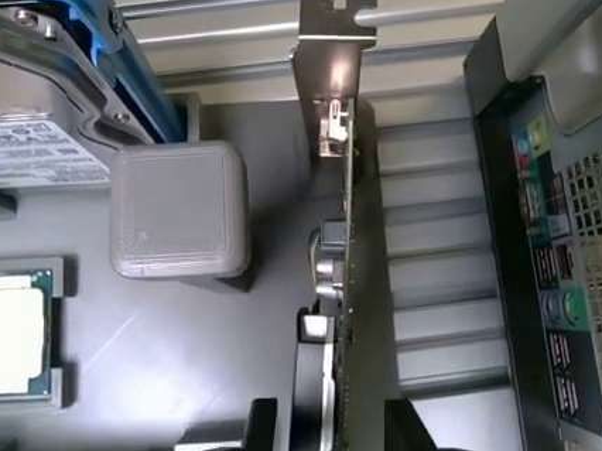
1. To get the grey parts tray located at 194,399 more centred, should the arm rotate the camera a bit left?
yes
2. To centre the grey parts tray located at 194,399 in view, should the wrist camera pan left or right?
left
